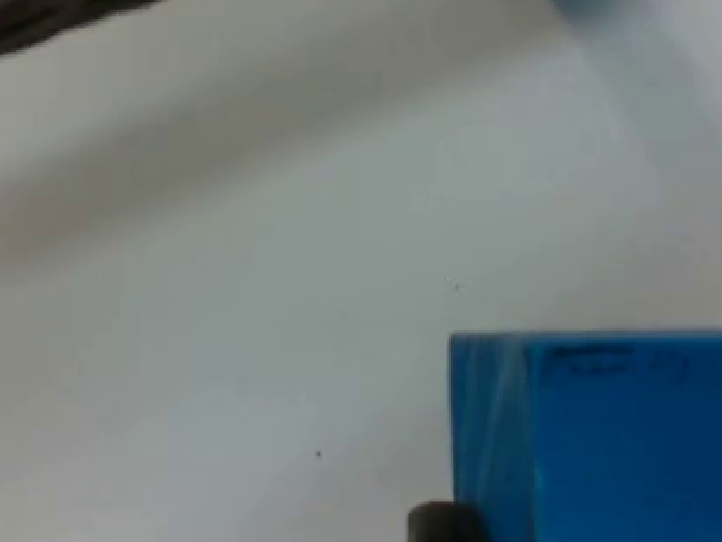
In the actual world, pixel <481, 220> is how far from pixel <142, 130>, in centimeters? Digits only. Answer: 12.7
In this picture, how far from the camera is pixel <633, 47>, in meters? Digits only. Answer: 0.415
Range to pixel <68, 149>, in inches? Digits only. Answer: 14.7
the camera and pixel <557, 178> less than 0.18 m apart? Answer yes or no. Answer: No
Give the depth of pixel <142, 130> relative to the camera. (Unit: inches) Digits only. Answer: 14.9
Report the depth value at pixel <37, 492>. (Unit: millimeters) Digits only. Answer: 336
